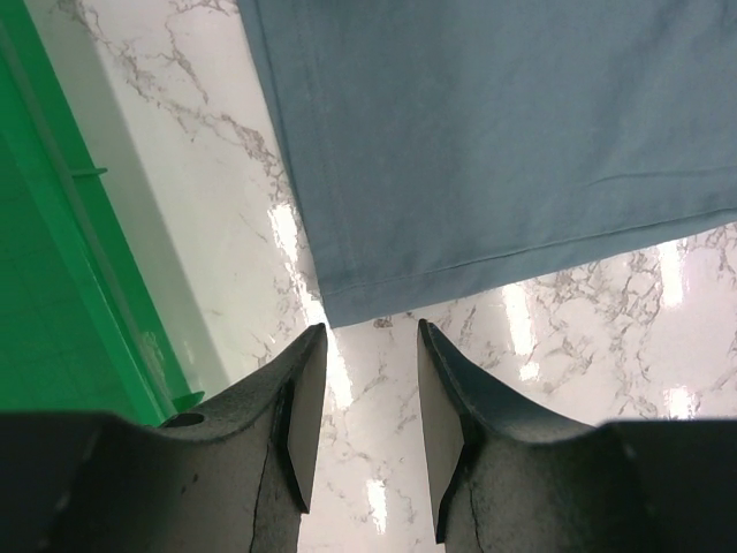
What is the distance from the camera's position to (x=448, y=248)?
0.249 metres

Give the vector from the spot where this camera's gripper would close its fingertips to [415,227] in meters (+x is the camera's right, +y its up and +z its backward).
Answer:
(0.023, 0.046, -0.094)

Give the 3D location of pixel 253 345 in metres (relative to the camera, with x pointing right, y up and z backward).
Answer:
(-0.068, -0.038, -0.254)

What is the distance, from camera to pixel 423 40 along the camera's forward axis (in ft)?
0.721

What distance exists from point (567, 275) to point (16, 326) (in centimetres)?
30.3

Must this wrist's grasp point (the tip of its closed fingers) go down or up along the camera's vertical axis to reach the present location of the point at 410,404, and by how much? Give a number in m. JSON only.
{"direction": "down", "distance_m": 0.058}

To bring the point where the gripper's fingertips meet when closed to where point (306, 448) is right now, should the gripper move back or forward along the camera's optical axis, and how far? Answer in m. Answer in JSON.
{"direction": "back", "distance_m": 0.041}

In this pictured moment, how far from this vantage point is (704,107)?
24.0cm

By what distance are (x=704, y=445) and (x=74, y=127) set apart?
25.9 centimetres

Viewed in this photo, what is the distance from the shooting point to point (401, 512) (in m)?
0.294

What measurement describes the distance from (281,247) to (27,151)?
0.374 feet

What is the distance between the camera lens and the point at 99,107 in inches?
8.44

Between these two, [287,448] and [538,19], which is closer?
[287,448]

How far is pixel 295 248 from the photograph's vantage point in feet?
0.792

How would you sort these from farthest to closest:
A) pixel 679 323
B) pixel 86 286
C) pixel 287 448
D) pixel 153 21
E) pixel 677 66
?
pixel 679 323 > pixel 677 66 > pixel 153 21 > pixel 86 286 > pixel 287 448

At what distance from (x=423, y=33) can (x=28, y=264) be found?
0.755 feet

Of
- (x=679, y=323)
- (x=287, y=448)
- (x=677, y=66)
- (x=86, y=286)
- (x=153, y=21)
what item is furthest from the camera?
(x=679, y=323)

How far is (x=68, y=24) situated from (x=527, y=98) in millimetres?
222

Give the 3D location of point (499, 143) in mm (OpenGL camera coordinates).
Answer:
(65, 71, -236)

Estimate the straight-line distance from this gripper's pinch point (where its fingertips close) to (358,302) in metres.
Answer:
0.101

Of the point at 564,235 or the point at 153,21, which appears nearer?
the point at 153,21

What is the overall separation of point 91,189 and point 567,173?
240mm

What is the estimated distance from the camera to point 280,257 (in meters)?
0.242

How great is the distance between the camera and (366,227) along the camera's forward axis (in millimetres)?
241

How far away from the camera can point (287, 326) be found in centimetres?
25.3

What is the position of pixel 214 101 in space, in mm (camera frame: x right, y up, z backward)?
(-78, 86, -219)
